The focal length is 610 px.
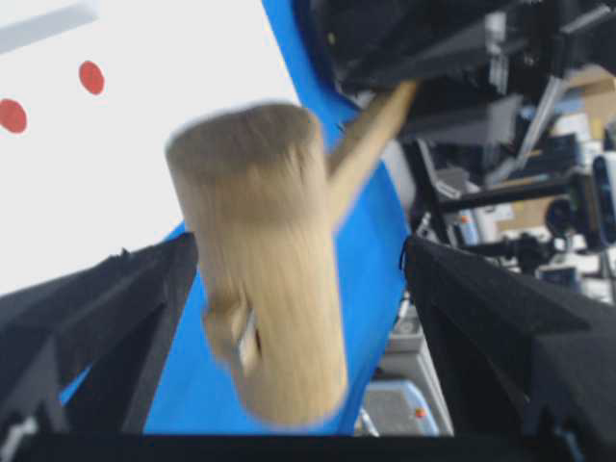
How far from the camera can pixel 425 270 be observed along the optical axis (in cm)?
14.8

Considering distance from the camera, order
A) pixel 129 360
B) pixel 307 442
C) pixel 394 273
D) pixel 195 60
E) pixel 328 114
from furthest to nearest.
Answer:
pixel 394 273 → pixel 328 114 → pixel 195 60 → pixel 129 360 → pixel 307 442

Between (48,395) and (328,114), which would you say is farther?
(328,114)

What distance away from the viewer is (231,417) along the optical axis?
449mm

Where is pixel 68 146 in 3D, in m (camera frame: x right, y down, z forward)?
(-0.130, -0.046, 0.346)

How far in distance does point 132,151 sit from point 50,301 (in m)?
0.30

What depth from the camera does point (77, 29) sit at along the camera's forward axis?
34.8 centimetres

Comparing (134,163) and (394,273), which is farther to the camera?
(394,273)

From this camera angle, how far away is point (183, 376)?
411 millimetres

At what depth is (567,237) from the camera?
56.6 centimetres

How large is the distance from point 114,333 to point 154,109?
330mm

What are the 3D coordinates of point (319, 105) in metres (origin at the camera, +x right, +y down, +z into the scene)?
(0.022, -0.129, 0.645)

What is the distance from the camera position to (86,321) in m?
0.10

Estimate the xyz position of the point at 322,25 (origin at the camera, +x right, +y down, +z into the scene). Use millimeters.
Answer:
(26, -212, 640)

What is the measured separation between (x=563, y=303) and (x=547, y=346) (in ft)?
0.06

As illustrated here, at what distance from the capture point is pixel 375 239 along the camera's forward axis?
2.403ft

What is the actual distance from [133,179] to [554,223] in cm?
39.1

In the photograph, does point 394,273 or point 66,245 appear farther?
point 394,273

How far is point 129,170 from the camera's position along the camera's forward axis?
15.37 inches

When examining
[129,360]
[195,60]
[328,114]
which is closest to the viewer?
[129,360]

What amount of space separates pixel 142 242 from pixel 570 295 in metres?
0.32

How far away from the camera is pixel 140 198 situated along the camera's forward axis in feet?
1.29

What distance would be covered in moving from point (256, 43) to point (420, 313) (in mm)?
442
